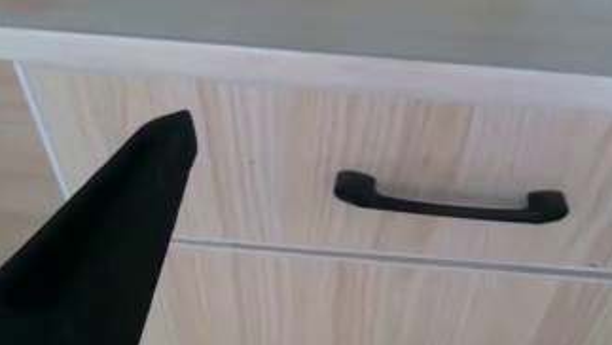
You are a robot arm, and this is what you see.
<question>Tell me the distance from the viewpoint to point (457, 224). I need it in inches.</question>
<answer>14.3 inches.</answer>
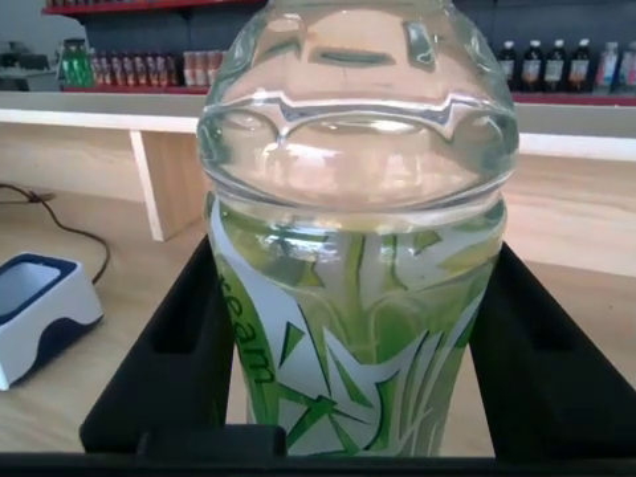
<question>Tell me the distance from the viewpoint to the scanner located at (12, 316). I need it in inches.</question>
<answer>13.8 inches.</answer>
